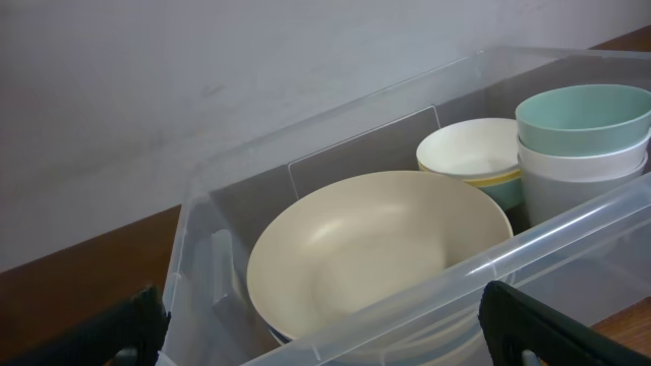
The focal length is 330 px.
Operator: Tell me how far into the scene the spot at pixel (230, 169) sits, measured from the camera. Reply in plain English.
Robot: From where the picture was taken, the spot at pixel (230, 169) is about 14.2 inches away.
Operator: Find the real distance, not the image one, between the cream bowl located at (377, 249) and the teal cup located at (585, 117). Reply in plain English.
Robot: distance from the cream bowl located at (377, 249) to the teal cup located at (585, 117) is roughly 7.9 inches
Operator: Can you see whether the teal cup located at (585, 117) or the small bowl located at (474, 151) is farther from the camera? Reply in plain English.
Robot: Comparing the small bowl located at (474, 151) and the teal cup located at (585, 117), the more distant object is the small bowl.
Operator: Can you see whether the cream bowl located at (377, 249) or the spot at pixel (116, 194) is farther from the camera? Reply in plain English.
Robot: Of the two, the cream bowl located at (377, 249) and the spot at pixel (116, 194), the farther is the spot at pixel (116, 194).
